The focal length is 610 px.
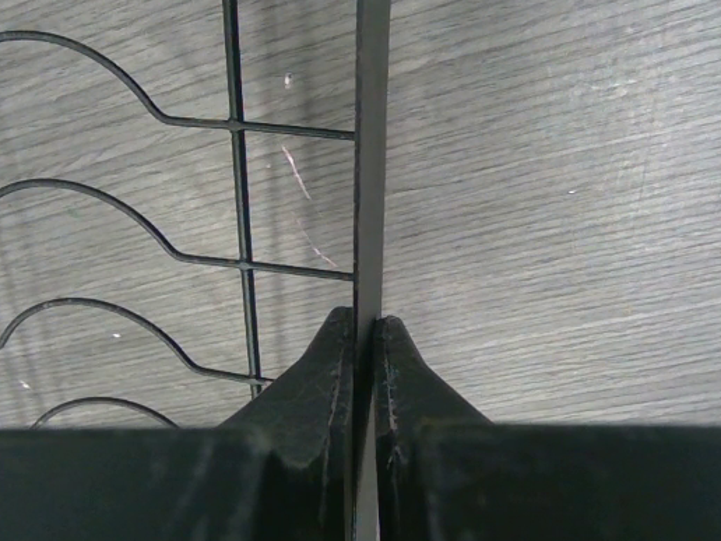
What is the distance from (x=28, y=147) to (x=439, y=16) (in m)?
0.123

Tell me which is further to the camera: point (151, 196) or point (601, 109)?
point (151, 196)

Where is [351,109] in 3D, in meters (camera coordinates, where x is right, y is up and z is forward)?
(-0.002, 0.043, 0.161)

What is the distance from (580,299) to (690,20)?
7.8 centimetres

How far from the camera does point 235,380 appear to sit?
20.2cm

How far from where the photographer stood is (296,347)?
0.639 ft

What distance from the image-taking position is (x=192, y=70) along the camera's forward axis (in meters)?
0.161

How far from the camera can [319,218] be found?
0.175 metres

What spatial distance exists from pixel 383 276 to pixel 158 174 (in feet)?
0.235

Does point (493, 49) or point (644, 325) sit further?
point (644, 325)

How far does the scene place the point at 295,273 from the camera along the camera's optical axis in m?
0.182

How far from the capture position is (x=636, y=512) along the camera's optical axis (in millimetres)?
31

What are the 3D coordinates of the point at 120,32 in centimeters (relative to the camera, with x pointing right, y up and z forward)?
(-6.4, 6.3, 16.0)

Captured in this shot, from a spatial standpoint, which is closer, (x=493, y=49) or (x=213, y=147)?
(x=493, y=49)

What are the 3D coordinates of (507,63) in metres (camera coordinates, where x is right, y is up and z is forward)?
(0.037, 0.052, 0.150)

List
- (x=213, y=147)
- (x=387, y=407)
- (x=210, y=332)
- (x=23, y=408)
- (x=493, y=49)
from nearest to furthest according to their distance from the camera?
(x=387, y=407)
(x=493, y=49)
(x=213, y=147)
(x=210, y=332)
(x=23, y=408)

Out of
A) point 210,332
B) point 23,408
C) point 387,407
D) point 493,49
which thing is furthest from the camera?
point 23,408

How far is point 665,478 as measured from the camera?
0.106 ft

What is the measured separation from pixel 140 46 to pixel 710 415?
0.200m

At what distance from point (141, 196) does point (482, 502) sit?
167 mm

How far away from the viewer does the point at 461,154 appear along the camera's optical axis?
162 millimetres

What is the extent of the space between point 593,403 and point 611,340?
0.023 meters

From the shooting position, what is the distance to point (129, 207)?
0.594 feet
